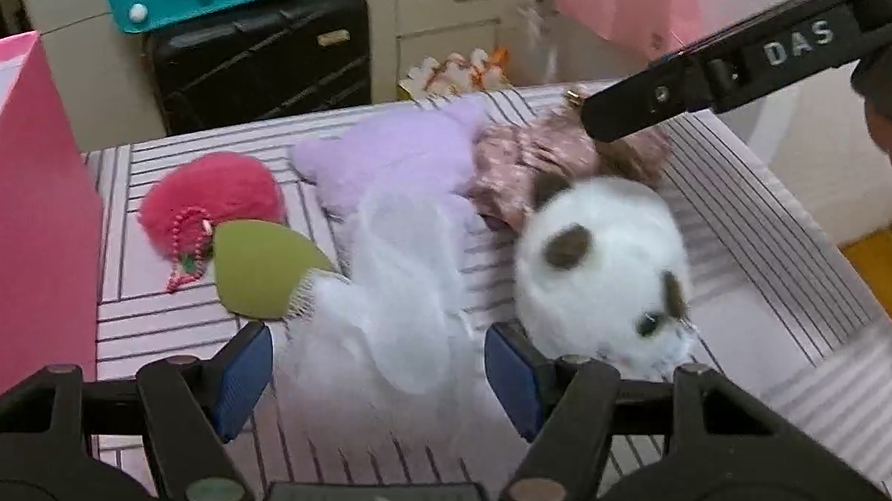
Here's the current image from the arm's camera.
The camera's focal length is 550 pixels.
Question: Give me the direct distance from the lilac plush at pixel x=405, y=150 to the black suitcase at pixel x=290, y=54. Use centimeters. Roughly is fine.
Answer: 60 centimeters

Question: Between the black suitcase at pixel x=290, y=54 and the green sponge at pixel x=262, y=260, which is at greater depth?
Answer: the black suitcase

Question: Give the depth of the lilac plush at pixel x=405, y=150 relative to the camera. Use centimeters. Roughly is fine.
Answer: 25 centimeters

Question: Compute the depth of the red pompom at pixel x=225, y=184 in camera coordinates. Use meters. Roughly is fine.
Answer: 0.23 meters

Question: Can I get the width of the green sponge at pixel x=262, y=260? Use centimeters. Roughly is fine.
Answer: 5 centimeters

